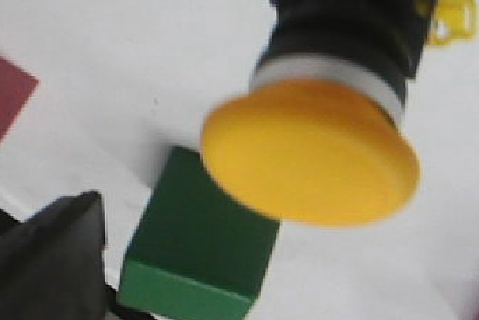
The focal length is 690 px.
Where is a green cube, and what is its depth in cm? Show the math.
Pixel: (198, 256)
Endpoints: (142, 220), (264, 276)
Size in the image = √((264 − 142)² + (276 − 220)²) = 134 px
Actual size ≈ 4.7 cm
Distance from the camera = focal length × actual size ÷ size in the image = 690 × 4.7 ÷ 134 = 24.2 cm
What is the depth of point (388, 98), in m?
0.11
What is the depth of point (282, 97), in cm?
10.2
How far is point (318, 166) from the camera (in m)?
0.11
